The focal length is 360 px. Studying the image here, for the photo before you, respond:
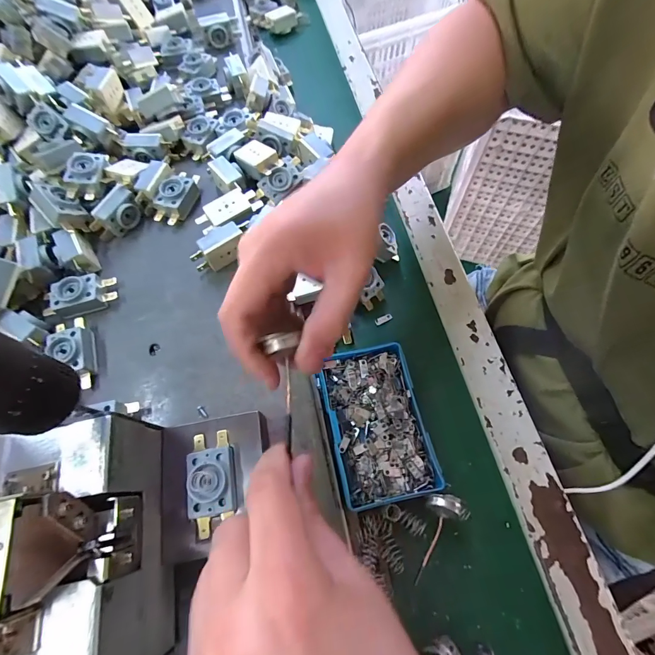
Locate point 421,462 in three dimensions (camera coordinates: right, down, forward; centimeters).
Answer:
(7.2, 10.2, 27.1)

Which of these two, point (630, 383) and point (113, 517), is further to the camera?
point (630, 383)

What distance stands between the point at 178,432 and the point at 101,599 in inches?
3.79

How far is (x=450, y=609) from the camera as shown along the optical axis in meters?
0.242

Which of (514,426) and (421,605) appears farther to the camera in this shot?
(514,426)

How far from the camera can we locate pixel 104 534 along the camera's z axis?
176 millimetres

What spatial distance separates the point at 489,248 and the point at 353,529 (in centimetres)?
104.3

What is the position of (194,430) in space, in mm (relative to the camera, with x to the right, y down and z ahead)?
(-90, 69, 241)

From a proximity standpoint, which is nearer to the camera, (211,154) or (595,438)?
(595,438)

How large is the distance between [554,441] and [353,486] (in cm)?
18.1

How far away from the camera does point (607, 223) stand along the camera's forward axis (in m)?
0.234

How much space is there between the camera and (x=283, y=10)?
50.5 centimetres

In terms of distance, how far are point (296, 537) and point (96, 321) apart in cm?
27.5

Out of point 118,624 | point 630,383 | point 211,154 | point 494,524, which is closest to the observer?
point 118,624

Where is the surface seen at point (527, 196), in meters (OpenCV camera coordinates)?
(0.507, -0.333, 0.904)

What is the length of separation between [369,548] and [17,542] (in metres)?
0.198

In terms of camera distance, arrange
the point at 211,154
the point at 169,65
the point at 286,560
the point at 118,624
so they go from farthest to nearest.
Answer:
the point at 169,65
the point at 211,154
the point at 118,624
the point at 286,560

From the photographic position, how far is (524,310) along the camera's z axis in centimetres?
34.8

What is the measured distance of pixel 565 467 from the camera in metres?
0.299

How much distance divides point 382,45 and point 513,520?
3.028 feet

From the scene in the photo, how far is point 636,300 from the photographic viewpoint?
22.6 centimetres

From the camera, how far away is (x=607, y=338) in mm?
249

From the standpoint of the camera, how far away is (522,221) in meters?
0.971
